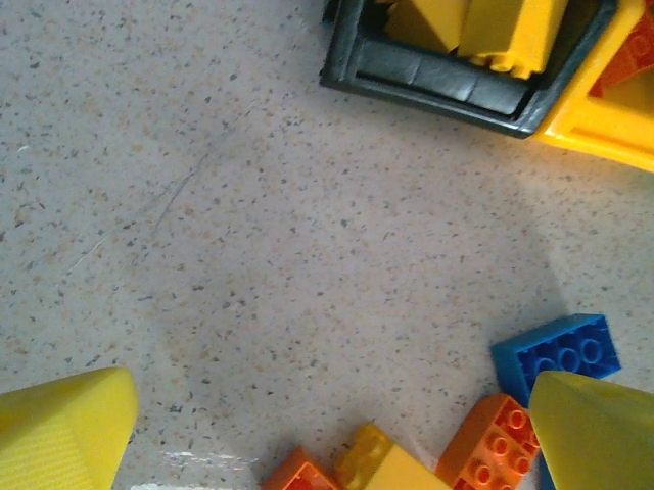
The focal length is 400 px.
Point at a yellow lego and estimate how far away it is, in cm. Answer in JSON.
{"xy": [509, 35], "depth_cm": 18.3}
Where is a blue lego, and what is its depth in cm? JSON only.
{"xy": [575, 344], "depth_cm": 21.8}
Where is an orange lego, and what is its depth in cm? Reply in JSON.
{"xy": [494, 448], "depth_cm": 19.7}
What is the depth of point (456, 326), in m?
0.223
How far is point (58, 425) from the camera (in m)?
0.069
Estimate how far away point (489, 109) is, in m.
0.206
